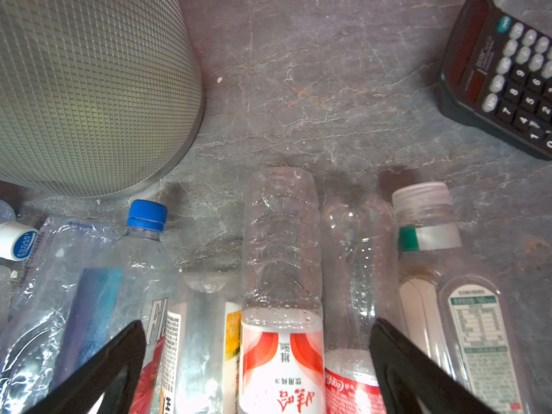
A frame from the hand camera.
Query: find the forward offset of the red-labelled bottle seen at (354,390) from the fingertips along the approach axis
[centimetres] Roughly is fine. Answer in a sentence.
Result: The approach-axis offset between the TCP and the red-labelled bottle seen at (354,390) is 2 centimetres.
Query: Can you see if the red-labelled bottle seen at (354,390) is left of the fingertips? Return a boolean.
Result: false
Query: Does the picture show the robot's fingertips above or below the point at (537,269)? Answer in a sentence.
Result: In the picture, the robot's fingertips are below the point at (537,269).
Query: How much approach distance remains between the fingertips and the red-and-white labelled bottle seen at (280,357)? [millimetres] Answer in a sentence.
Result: Projected onto the approach axis, the distance from the fingertips to the red-and-white labelled bottle seen at (280,357) comes to 30 millimetres.
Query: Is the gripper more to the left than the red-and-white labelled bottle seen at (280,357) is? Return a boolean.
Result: true
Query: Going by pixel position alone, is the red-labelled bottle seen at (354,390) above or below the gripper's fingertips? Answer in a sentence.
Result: In the image, the red-labelled bottle seen at (354,390) is below the gripper's fingertips.
